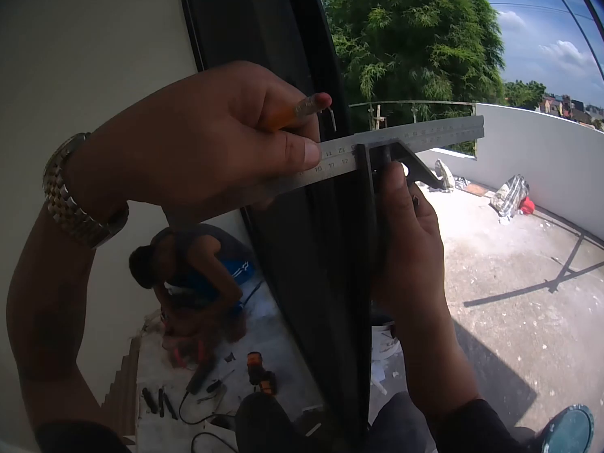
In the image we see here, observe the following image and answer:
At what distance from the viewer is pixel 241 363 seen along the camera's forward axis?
3.703 feet

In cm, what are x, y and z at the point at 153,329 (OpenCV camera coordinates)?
(-103.0, 71.7, 141.1)

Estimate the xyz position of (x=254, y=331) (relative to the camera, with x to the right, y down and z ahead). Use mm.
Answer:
(-266, 601, 1322)

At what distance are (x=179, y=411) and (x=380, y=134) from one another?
53.59 inches

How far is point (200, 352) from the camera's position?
3.731ft

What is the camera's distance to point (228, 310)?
1255mm

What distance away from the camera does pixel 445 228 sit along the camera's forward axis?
1.90m

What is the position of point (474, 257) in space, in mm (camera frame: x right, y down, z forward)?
(1305, 227, 1538)

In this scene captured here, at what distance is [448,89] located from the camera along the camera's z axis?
3432mm

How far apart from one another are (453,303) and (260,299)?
123.6 centimetres

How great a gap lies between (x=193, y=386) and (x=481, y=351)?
1.52m

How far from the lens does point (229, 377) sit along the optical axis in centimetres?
105.5

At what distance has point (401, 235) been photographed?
17.3cm

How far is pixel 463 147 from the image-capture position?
390.8 cm

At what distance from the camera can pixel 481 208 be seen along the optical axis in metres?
2.09

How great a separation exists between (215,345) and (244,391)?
1.097 feet
